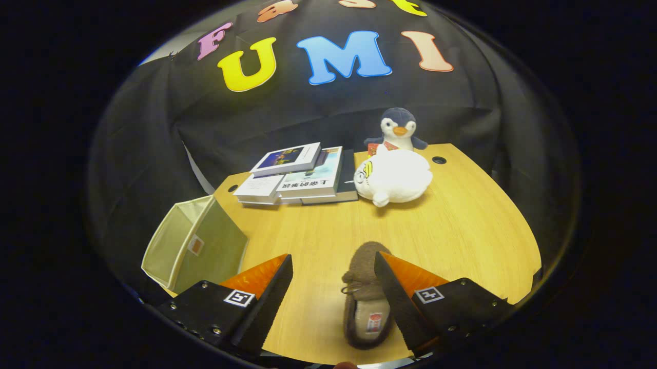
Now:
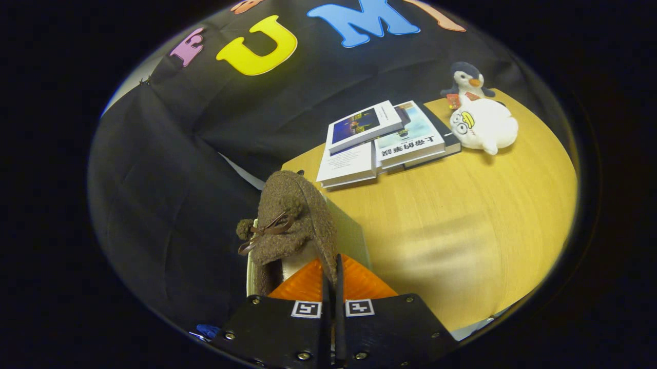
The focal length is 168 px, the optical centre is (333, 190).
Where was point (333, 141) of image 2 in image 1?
[259, 167]
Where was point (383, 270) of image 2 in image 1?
hidden
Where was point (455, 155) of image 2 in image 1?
[351, 202]
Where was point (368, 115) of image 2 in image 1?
[295, 152]
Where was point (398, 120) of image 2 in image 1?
[309, 161]
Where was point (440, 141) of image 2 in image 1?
[329, 185]
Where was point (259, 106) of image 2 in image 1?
[227, 120]
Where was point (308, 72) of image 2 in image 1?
[273, 101]
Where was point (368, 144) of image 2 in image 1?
[281, 176]
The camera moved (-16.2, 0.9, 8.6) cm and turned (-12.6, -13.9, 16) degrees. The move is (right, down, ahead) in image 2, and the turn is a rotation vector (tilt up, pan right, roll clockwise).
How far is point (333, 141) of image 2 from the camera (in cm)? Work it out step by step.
In image 1: (259, 167)
Lens distortion: too large to triangulate
Depth ≈ 48.9 cm
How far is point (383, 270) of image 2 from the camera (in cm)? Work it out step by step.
In image 1: hidden, so can't triangulate
Depth ≈ 30.7 cm
